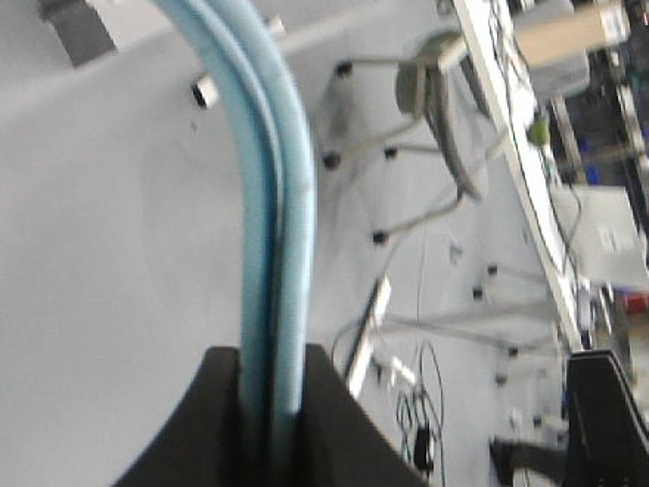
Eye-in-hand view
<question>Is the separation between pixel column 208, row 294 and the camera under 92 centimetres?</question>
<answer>no</answer>
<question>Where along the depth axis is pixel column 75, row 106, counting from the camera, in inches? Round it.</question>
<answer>56 inches</answer>
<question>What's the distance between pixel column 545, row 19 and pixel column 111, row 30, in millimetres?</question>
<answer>1199 millimetres</answer>
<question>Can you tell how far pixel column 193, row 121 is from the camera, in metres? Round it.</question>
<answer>1.78 metres</answer>
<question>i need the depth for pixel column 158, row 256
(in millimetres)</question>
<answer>1549 millimetres</answer>
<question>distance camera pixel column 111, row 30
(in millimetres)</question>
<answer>1350 millimetres</answer>
